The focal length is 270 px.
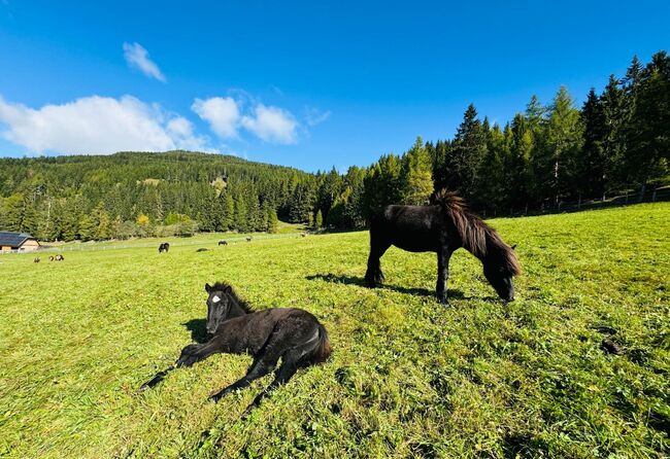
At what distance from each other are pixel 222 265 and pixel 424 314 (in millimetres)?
15930

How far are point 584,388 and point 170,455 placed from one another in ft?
17.7

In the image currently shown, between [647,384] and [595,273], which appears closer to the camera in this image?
[647,384]

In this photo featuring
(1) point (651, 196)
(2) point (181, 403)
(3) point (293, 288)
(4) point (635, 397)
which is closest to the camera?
(4) point (635, 397)

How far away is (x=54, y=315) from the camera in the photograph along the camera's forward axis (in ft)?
32.9

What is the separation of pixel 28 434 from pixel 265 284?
301 inches

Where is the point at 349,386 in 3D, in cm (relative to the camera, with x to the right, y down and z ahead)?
(23, 245, 423)

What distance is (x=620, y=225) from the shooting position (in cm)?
1524

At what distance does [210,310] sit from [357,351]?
3428 mm

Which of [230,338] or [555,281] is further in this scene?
[555,281]

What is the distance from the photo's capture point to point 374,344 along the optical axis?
5461 millimetres

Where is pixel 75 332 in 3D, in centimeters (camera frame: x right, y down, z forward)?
(-781, 312, 818)

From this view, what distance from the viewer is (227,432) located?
11.6 ft

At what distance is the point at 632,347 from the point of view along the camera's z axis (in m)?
4.32

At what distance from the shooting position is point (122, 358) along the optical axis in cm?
602

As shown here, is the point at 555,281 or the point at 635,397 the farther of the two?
the point at 555,281

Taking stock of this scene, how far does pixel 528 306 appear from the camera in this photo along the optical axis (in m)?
6.20

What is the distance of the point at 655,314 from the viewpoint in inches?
210

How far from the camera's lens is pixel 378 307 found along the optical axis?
23.5ft

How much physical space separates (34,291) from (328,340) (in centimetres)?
1904

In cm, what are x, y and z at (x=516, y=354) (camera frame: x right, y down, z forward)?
(304, 209, 453)

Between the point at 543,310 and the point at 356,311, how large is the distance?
166 inches

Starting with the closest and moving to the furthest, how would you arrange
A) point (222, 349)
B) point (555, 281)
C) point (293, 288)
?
point (222, 349) → point (555, 281) → point (293, 288)
